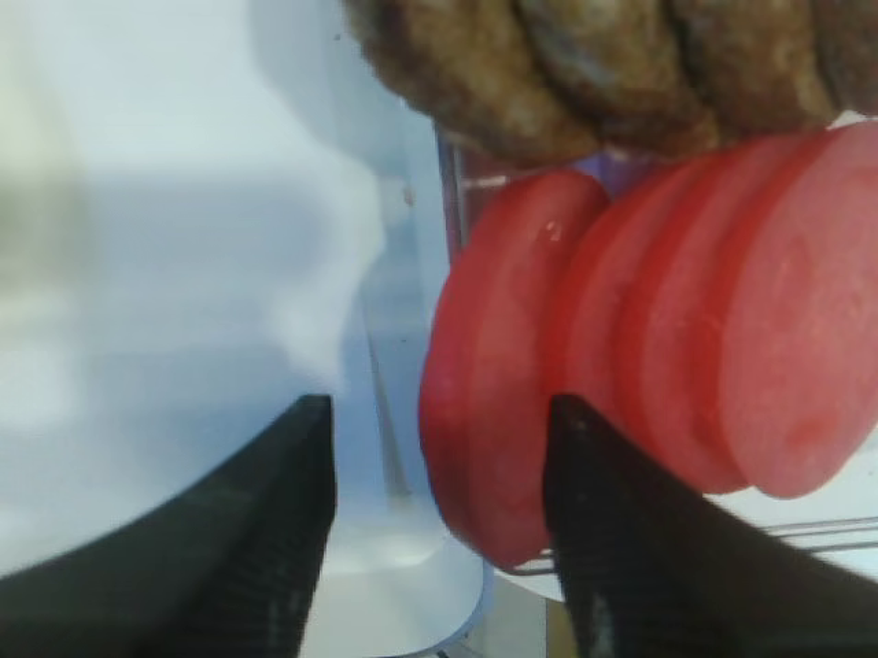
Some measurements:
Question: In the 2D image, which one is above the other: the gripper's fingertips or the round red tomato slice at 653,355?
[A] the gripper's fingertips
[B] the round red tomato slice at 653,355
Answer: B

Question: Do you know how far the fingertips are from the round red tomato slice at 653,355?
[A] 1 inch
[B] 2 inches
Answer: B

